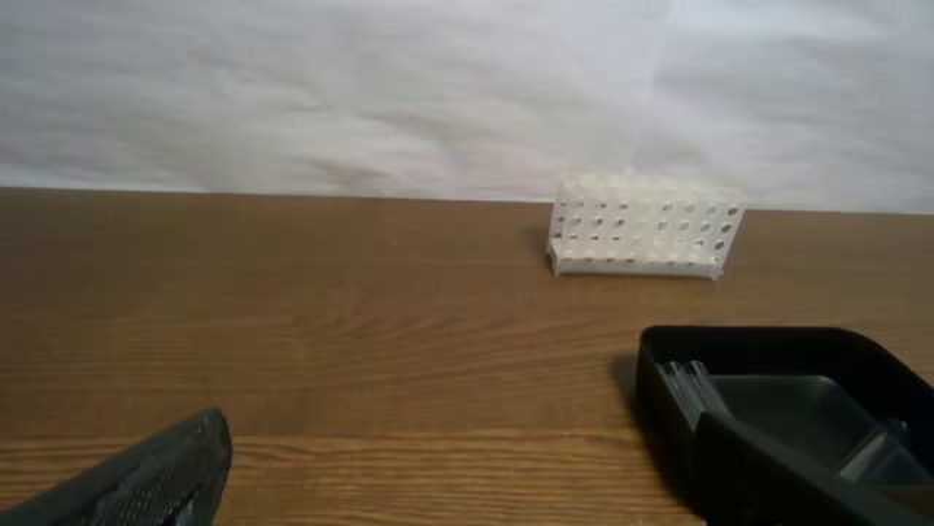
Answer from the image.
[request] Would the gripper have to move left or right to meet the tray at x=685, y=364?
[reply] In the photo, the tray at x=685, y=364 is found to the right of the gripper.
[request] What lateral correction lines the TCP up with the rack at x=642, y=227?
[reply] The sideways correction needed to align the end effector with the rack at x=642, y=227 is 17.4 centimetres right.
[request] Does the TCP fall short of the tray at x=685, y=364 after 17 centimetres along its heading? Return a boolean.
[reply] true
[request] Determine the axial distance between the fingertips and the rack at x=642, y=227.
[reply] The forward distance from the fingertips along the gripper's axis to the rack at x=642, y=227 is 37.1 centimetres.
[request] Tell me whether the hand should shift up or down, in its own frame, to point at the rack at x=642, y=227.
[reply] In the end effector's frame, the vertical direction toward the rack at x=642, y=227 is down.
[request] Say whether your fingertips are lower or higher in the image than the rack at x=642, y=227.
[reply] In the image, the fingertips appear lower than the rack at x=642, y=227.
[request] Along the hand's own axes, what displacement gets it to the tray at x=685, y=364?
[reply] The hand-frame displacement from the fingertips to the tray at x=685, y=364 is 16.7 centimetres right, 15.3 centimetres down and 22.1 centimetres forward.
